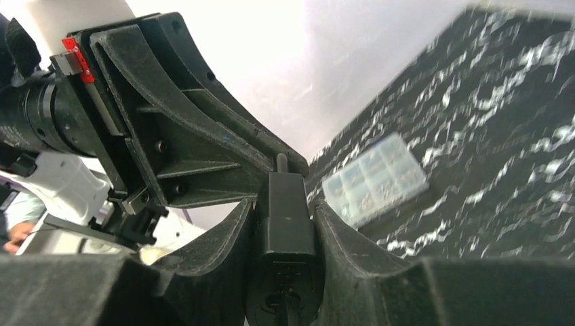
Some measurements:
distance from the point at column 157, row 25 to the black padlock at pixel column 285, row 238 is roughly 12.5 centimeters
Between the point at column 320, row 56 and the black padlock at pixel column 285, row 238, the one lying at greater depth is the point at column 320, row 56.
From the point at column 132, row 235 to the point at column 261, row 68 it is 45.6 centimeters.
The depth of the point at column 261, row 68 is 69.3 centimeters.
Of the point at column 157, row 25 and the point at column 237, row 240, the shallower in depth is the point at column 237, row 240.
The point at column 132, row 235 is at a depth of 42.1 centimeters.
